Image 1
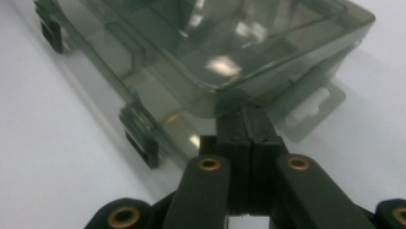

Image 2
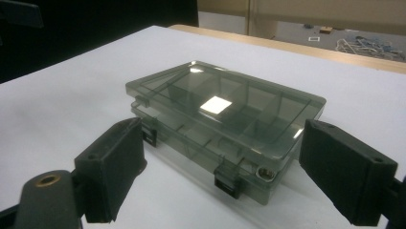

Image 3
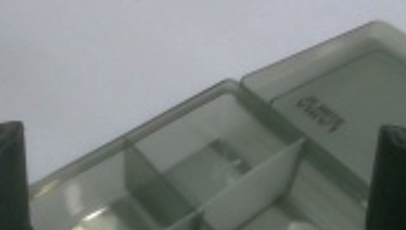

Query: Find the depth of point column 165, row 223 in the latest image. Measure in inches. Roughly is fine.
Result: 9 inches
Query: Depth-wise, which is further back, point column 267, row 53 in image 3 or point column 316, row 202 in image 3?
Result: Point column 267, row 53 in image 3
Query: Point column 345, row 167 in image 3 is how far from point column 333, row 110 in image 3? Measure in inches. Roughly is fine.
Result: 3 inches
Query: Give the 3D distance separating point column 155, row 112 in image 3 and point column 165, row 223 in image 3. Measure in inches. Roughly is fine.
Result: 3 inches
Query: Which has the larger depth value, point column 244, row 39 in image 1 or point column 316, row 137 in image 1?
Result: Point column 244, row 39 in image 1
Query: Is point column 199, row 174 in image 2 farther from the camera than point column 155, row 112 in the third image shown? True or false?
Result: False
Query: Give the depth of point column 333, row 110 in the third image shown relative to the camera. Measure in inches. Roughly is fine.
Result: 12 inches
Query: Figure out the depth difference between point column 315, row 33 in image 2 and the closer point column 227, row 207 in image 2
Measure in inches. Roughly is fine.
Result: 79 inches
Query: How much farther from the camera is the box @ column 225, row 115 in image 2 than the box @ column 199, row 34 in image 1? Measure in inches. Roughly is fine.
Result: 2 inches
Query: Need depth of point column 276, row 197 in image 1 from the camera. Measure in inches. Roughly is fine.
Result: 3 inches
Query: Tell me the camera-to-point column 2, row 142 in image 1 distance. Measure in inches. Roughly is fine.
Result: 6 inches
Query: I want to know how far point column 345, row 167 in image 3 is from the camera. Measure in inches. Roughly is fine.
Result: 9 inches
